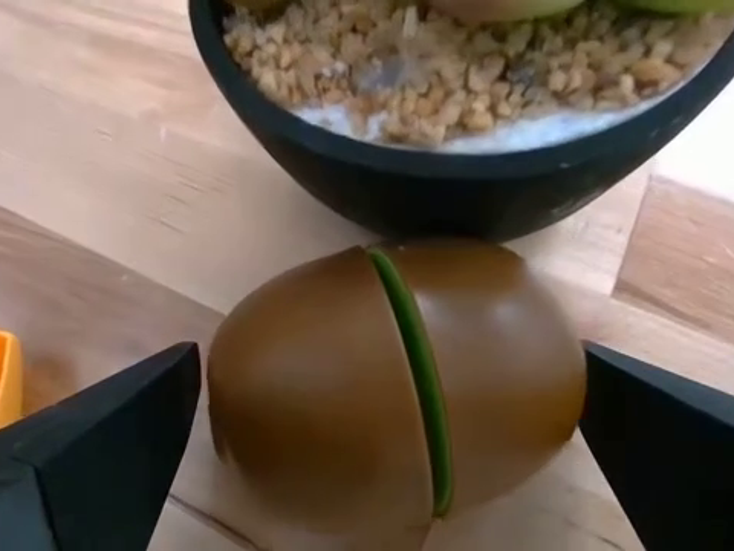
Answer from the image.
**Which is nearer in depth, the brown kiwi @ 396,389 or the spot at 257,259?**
brown kiwi @ 396,389

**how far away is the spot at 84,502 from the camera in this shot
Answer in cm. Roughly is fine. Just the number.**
7

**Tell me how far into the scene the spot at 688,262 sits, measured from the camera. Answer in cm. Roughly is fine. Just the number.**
13

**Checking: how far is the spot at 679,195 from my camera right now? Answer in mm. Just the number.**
132

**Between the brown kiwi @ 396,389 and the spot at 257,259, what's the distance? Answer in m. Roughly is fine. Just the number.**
0.07

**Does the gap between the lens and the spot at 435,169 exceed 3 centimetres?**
Yes

